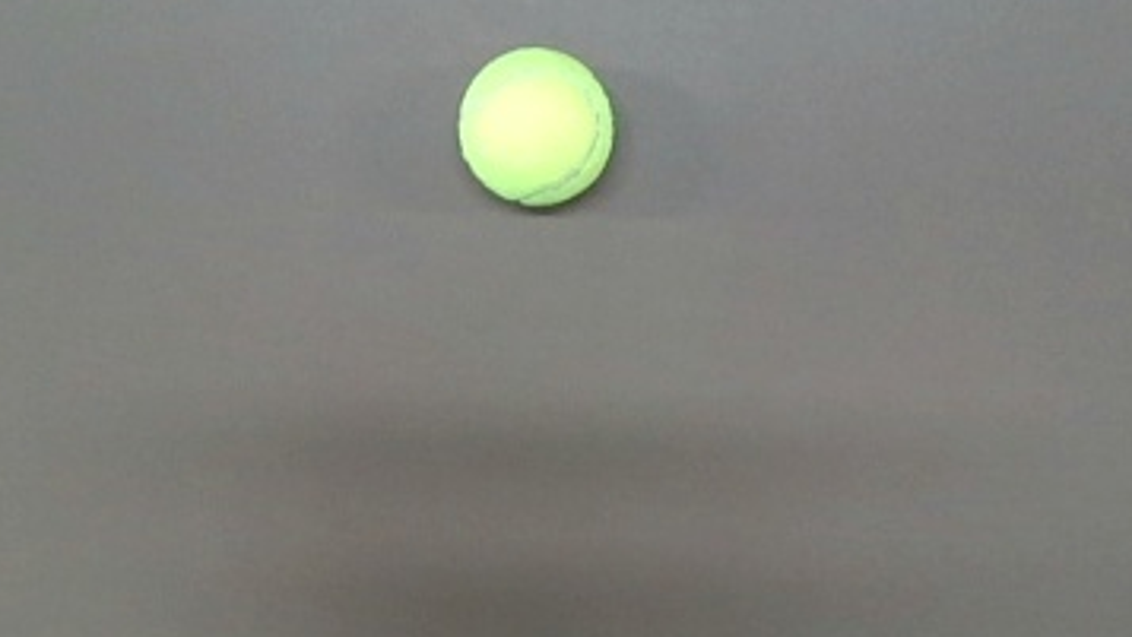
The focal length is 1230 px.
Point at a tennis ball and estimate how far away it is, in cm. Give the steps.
Location: (534, 115)
Opposite edges: (537, 49), (537, 207)
Apparent size = 207 − 49 = 158 px
Physical size ≈ 6.6 cm
Depth = focal length × physical size ÷ apparent size = 1230 × 6.6 ÷ 158 = 51.4 cm
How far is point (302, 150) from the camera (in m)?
0.566
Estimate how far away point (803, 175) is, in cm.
56.0
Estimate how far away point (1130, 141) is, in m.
0.552
